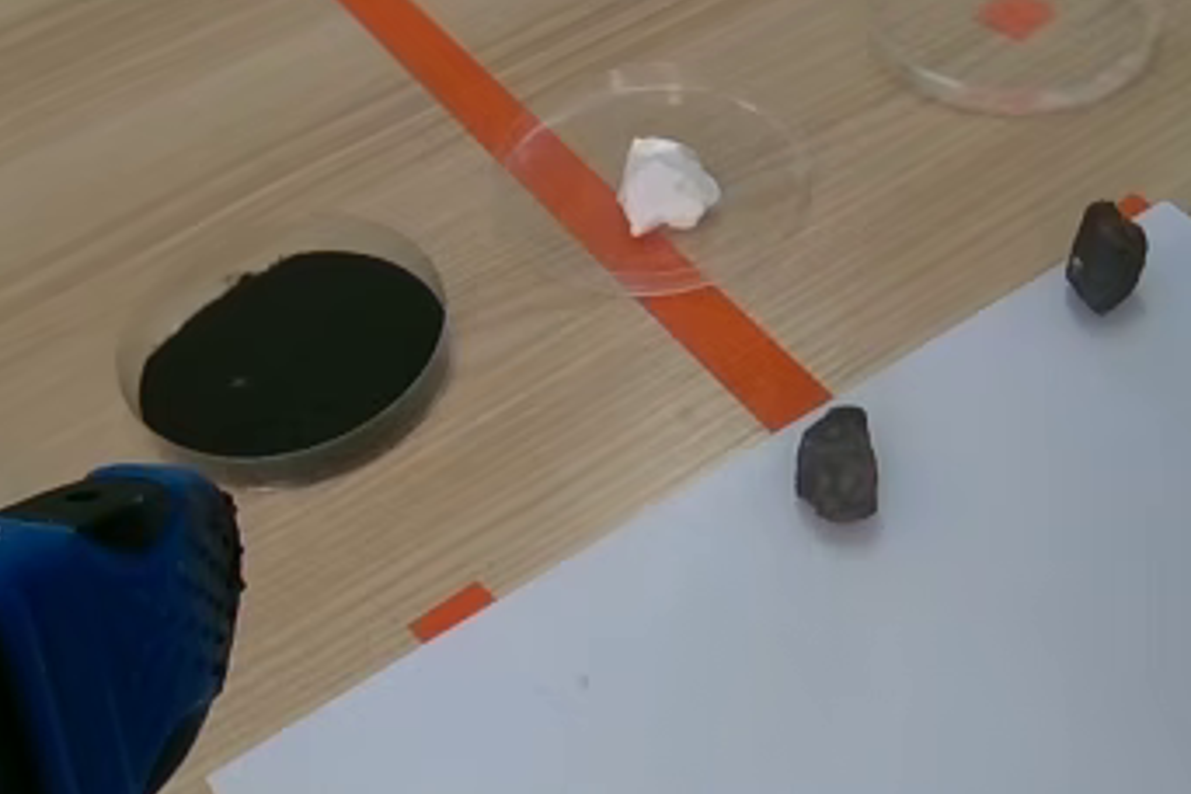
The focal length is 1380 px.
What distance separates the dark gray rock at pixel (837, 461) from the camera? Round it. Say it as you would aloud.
Thirty-two centimetres.
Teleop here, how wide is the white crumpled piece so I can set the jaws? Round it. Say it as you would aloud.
Three centimetres.
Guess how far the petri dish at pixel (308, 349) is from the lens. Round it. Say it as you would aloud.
Thirty-seven centimetres.
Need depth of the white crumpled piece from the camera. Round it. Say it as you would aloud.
Thirty-eight centimetres.
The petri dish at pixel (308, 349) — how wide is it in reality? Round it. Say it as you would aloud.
Nine centimetres.
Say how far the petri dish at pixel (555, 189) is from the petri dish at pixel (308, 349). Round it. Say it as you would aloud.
Nine centimetres.
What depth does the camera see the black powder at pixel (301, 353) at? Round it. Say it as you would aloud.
Thirty-seven centimetres.
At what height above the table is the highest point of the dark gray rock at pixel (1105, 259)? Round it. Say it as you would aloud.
Two centimetres.
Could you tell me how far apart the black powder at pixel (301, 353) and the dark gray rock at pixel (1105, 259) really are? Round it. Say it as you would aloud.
Twenty-one centimetres.
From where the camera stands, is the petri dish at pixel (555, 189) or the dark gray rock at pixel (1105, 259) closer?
The dark gray rock.
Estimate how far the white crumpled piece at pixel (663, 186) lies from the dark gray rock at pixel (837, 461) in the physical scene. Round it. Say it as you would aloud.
Eleven centimetres.
